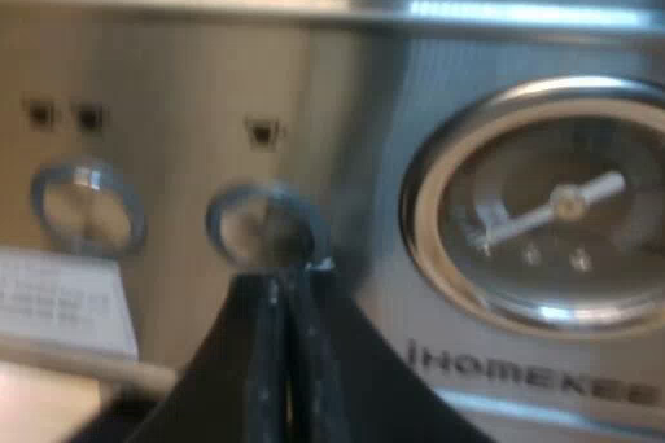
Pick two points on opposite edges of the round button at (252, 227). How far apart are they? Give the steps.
Actual size ≈ 2.0 cm
Edges: (205, 227), (326, 227)
Apparent size = 326 - 205 = 121 px
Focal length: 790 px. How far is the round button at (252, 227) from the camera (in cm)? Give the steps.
Depth = focal length * actual size / apparent size = 790 * 2.0 / 121 = 13.1 cm
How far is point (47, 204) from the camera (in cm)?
13.5
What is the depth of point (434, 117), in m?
0.11
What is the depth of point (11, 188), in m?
0.14
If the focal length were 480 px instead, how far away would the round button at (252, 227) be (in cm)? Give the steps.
Depth = focal length * actual size / apparent size = 480 * 2.0 / 121 = 7.9 cm
